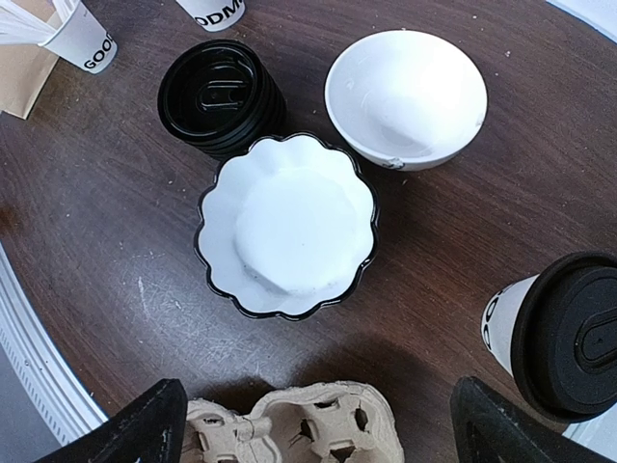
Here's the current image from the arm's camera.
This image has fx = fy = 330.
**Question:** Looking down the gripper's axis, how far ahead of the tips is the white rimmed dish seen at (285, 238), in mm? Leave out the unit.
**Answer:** 177

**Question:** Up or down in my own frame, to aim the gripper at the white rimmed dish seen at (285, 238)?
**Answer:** down

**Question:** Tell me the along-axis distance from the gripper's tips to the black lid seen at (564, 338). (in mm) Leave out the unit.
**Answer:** 20

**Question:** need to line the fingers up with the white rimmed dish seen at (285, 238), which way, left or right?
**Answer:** left

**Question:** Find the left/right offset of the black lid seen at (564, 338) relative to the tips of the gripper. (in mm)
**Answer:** 112 right

